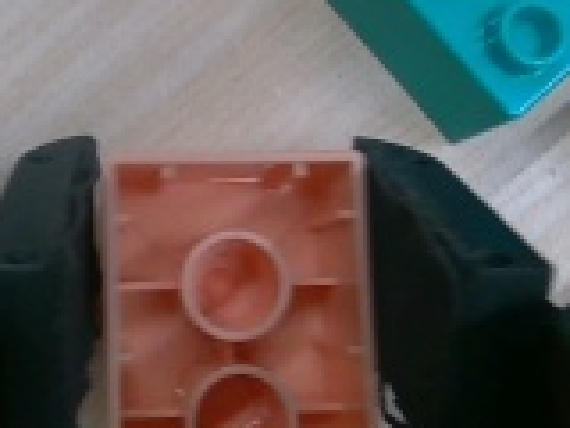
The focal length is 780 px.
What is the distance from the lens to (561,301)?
0.13m

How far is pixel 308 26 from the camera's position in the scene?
12.2 centimetres

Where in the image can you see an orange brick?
[244,358]

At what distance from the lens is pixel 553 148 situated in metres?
0.13

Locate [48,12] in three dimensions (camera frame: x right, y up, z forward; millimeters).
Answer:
(-37, 31, 114)

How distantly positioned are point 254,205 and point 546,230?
2.19 inches

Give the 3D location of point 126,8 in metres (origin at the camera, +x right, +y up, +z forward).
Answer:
(-0.025, 0.032, 0.117)

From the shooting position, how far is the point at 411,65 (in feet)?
0.39

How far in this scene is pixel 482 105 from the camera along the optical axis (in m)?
0.11

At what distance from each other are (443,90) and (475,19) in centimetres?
1.2

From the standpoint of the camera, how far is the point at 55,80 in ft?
0.37

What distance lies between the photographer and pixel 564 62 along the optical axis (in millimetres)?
109

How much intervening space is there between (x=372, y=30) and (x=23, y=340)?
7.2cm

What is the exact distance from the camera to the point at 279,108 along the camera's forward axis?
0.12 metres
